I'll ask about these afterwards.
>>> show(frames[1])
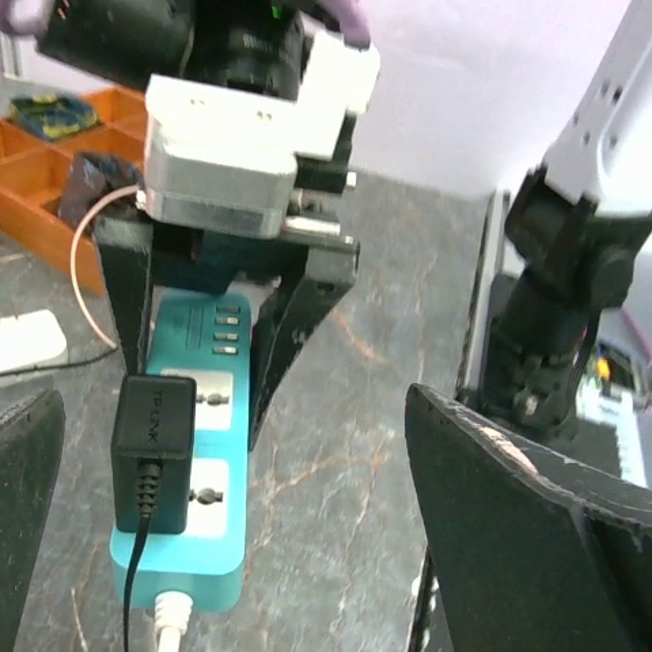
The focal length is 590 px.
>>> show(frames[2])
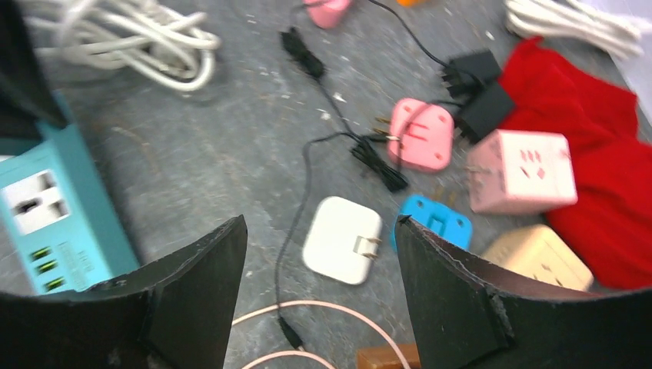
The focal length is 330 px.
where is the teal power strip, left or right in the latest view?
Left
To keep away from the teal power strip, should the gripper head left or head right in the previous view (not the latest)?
Right
